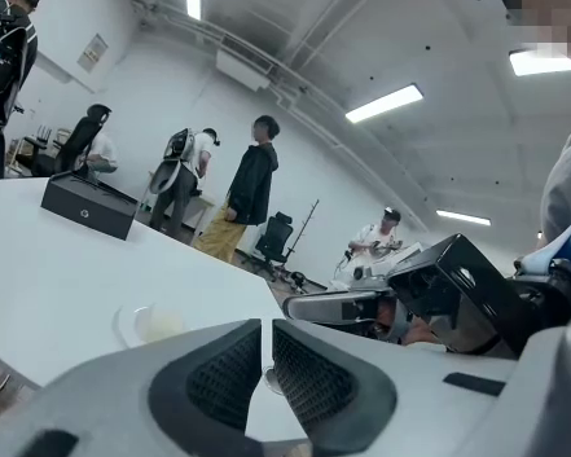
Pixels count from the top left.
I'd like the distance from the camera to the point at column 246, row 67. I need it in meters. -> 2.514m
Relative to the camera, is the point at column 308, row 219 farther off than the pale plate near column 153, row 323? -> Yes
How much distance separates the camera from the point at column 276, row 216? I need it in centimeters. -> 373.6cm
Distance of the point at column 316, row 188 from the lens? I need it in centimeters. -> 396.8cm
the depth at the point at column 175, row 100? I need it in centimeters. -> 277.0cm
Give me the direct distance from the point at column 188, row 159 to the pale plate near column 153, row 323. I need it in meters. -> 2.176m
